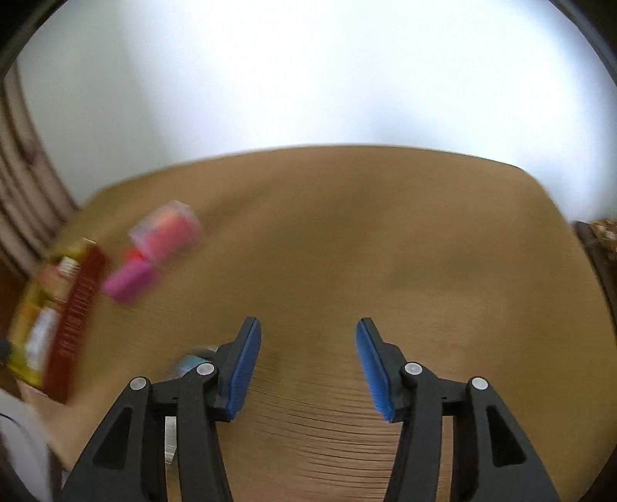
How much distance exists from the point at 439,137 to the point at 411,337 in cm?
32.5

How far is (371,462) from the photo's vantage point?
0.10 meters

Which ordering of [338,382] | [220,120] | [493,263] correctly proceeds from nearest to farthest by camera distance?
[338,382] < [493,263] < [220,120]

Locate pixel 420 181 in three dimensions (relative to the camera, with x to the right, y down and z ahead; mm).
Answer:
(145, -105, 271)

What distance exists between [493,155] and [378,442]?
44.2cm

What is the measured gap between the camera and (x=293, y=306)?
0.18 m

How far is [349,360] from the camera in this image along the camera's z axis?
0.15 metres

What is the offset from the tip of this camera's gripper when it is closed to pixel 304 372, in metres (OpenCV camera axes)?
(-0.003, 0.038, 0.020)

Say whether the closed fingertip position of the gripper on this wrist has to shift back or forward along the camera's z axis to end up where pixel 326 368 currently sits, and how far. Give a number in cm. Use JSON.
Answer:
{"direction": "forward", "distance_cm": 2.0}

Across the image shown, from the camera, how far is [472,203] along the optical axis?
0.23m

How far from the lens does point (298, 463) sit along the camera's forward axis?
0.359 feet

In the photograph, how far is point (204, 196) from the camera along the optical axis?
12.47 inches

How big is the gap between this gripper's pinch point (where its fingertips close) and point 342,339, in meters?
0.04

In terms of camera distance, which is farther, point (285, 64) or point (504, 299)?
point (285, 64)

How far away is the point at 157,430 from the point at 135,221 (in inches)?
15.02

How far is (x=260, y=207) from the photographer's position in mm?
274

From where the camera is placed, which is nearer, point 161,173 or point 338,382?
point 338,382

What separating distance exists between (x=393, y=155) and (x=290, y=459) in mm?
382

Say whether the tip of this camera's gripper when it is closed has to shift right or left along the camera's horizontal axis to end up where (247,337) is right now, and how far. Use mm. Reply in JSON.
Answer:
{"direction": "left", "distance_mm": 25}

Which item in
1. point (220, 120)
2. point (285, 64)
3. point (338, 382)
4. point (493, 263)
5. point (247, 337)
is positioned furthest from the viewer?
point (220, 120)

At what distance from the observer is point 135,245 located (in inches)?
10.83

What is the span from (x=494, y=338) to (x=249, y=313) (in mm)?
200

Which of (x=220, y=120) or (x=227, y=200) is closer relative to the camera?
(x=227, y=200)

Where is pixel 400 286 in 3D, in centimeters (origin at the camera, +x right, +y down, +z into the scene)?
(7.5, 1.9, 18.2)

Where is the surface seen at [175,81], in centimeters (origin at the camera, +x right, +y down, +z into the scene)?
(-23.9, -32.6, 28.6)

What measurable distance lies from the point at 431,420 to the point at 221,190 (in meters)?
0.35

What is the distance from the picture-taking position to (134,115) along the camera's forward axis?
33.8 centimetres
